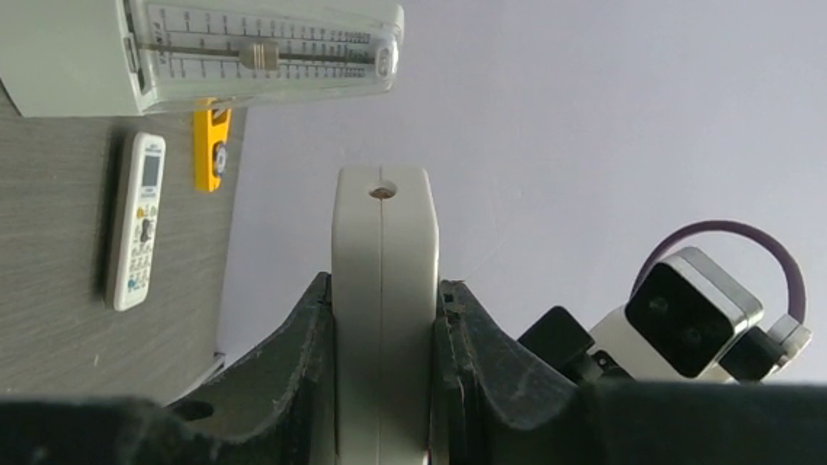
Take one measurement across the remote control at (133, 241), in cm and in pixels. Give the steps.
Real size ≈ 13.1 cm
Opposite edges: (124, 309), (148, 134)
Size in pixels = sqrt((148 - 124)^2 + (309 - 134)^2) = 177 px
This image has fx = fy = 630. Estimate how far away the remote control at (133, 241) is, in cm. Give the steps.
Distance = focal length * real size / size in pixels = 630 * 13.1 / 177 = 46.6 cm
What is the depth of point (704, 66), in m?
0.866
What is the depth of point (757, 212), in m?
0.871
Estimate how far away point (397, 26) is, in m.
0.331
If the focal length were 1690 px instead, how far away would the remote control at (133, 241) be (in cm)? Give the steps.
Distance = focal length * real size / size in pixels = 1690 * 13.1 / 177 = 125.1 cm
